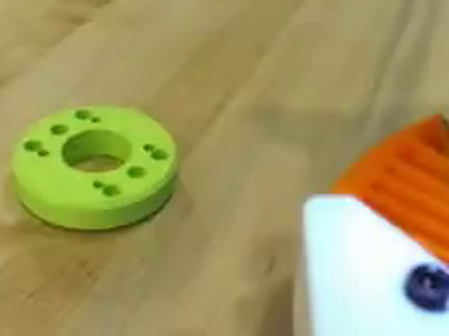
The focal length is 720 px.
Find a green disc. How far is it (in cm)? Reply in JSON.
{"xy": [97, 155], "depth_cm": 41.7}
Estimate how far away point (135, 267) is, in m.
0.36
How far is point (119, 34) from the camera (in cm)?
53.8
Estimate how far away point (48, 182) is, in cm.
37.2
